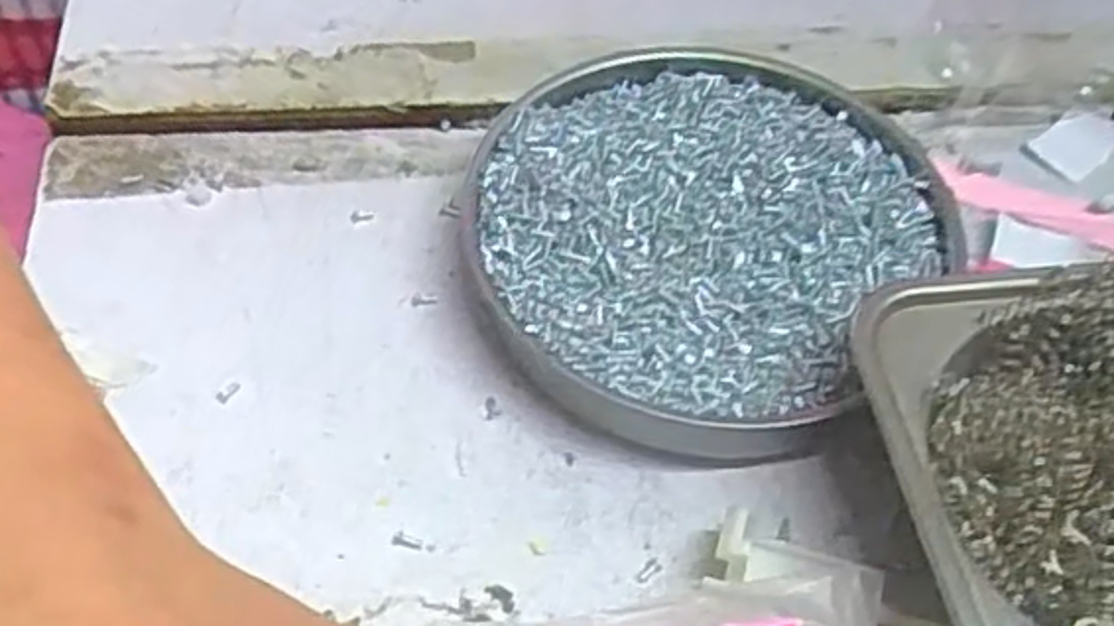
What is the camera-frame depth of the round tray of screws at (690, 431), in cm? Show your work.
Edge pixels: (462, 253), (966, 253)
Actual size parallel to the image plane ≈ 14.4 cm
Size in pixels = 966 - 462 = 504 px
Focal length ≈ 1180 px
Distance from the camera = focal length * actual size / size in pixels = 1180 * 14.4 / 504 = 33.7 cm
